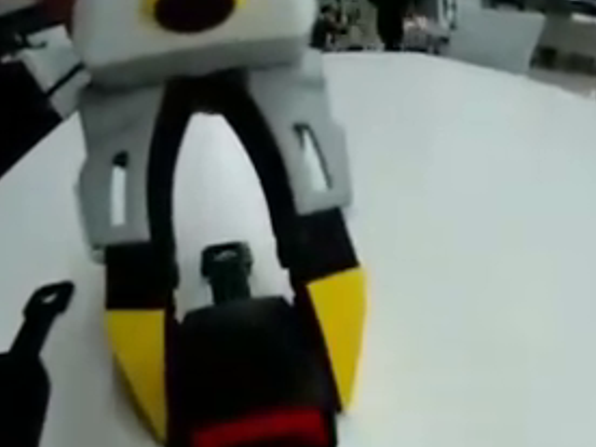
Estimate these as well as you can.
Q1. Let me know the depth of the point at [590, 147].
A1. 50.7 centimetres.

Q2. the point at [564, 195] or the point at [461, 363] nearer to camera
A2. The point at [461, 363].

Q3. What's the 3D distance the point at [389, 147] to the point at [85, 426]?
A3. 38.3 centimetres.

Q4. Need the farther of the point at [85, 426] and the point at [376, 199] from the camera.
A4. The point at [376, 199].

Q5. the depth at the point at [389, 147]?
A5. 45.3 centimetres.

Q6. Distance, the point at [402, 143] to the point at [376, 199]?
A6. 16.1 centimetres.

